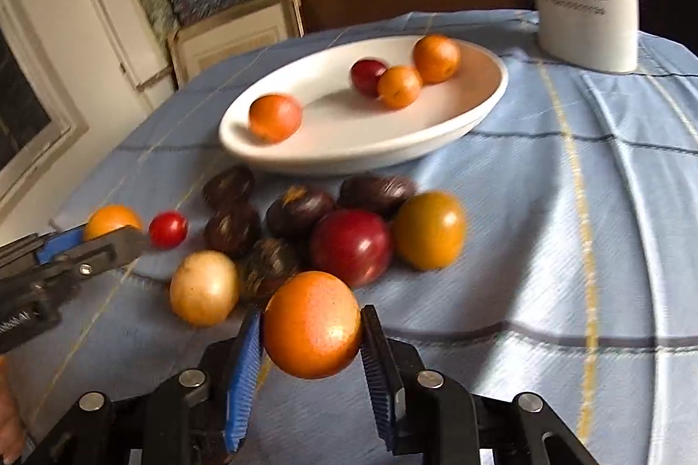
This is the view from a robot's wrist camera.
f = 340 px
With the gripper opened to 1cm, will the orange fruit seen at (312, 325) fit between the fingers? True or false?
False

